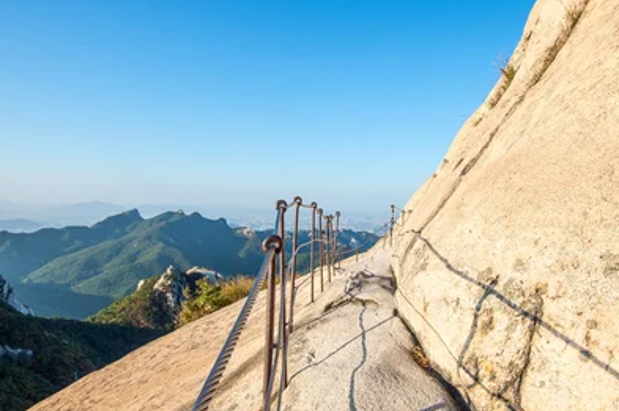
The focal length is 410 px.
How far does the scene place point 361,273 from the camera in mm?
8824

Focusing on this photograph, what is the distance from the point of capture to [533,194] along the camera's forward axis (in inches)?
168

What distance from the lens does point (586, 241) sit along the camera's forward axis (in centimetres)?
346

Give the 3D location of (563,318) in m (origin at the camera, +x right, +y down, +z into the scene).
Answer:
(2.23, 1.00, 3.37)

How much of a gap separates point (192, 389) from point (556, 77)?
741cm

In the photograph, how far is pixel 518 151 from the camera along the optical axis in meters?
5.18

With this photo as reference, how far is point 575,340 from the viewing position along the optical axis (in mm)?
3228

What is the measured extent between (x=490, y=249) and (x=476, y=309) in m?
0.68

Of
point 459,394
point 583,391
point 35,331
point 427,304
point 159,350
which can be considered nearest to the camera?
point 583,391

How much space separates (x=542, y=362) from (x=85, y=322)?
7477 cm

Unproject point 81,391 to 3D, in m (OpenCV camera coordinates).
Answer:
(-4.71, 3.92, 9.47)

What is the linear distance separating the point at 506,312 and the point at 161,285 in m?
69.7

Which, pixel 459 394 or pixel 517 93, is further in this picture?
pixel 517 93

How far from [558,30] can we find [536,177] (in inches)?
191

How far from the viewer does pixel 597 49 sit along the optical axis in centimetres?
523

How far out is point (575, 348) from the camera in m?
3.21

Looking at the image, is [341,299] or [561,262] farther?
[341,299]

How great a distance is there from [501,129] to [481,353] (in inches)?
170

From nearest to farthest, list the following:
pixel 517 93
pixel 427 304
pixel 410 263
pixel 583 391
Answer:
pixel 583 391
pixel 427 304
pixel 410 263
pixel 517 93

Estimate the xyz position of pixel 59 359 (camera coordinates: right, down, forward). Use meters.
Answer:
(-28.20, 17.75, 51.97)

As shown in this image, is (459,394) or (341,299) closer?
(459,394)

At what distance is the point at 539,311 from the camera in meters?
3.58

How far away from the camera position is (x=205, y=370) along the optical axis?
23.7ft
